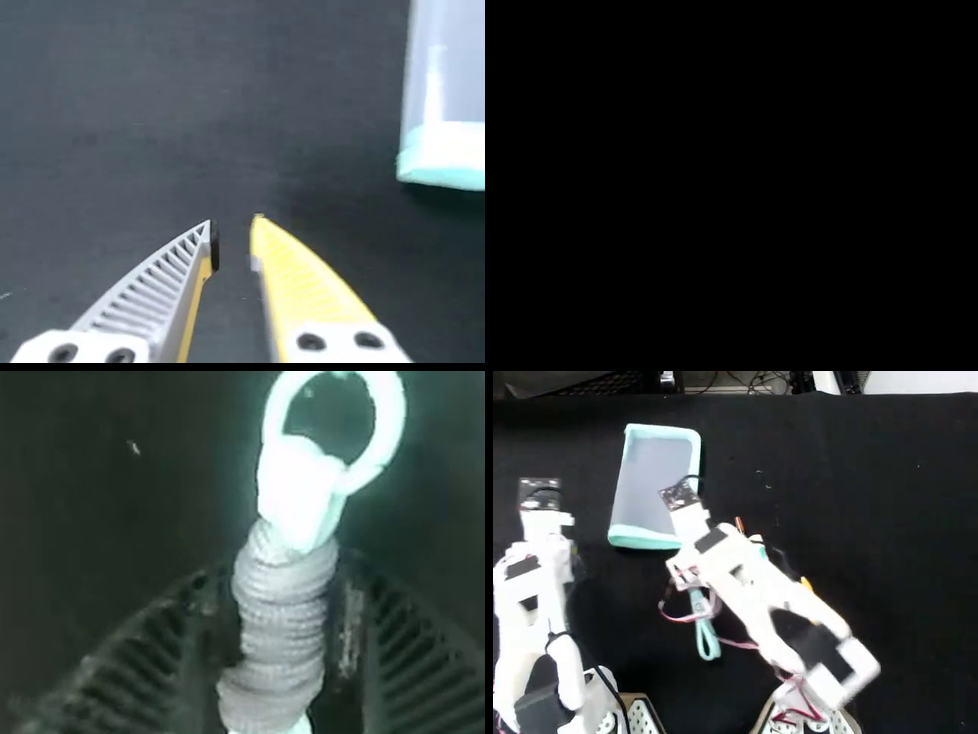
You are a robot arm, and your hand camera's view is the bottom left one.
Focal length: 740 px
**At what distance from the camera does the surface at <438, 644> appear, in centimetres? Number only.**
10.8

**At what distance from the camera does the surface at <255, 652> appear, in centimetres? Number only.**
12.7

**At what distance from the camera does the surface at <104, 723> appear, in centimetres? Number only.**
9.8

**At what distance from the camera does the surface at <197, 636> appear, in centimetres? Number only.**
11.3

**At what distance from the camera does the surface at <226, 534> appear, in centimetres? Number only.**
15.0

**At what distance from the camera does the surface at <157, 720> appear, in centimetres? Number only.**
9.9

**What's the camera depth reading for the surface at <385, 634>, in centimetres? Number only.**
11.2

